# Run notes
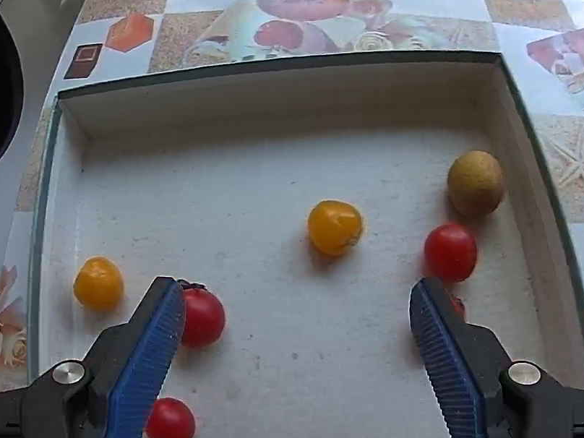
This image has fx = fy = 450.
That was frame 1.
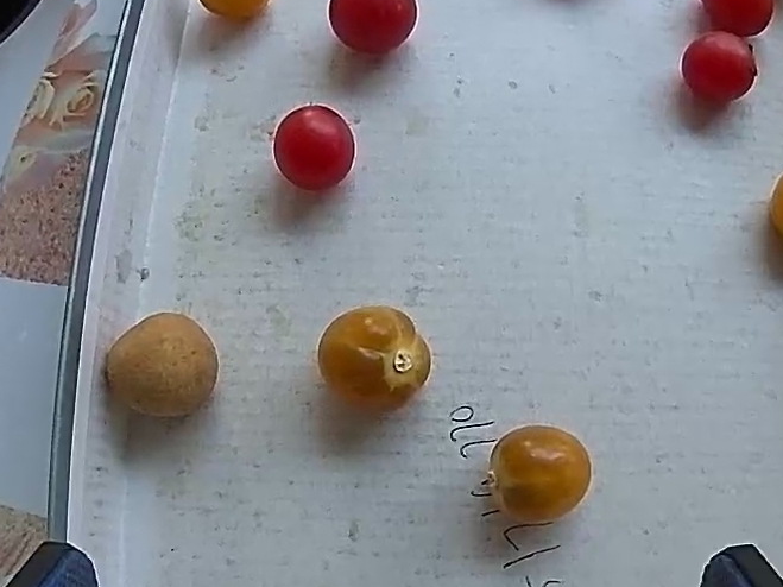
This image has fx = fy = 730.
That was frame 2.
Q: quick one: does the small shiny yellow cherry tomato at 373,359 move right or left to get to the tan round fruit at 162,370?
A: left
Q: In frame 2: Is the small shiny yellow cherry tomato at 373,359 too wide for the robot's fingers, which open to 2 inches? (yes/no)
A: no
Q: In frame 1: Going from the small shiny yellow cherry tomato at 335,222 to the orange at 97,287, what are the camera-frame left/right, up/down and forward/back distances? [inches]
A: 3.7 inches to the left, 1.0 inches down, 0.4 inches back
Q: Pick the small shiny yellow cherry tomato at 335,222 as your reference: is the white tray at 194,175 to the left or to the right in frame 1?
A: left
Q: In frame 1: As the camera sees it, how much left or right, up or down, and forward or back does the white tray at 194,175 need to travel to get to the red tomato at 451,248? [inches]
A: 4.2 inches to the right, 1.1 inches down, 1.3 inches back
